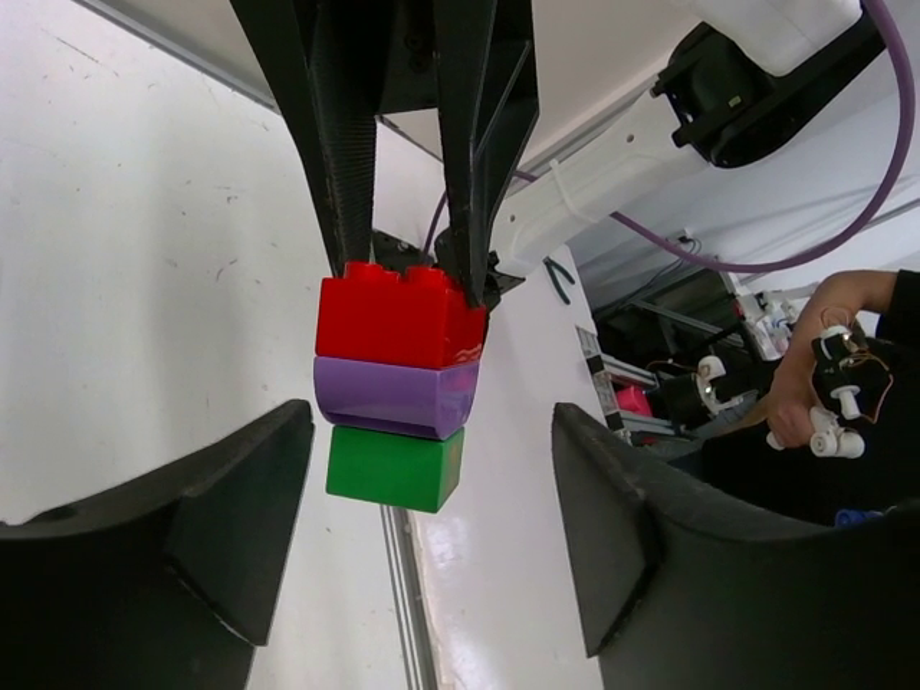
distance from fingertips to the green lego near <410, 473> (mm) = 16
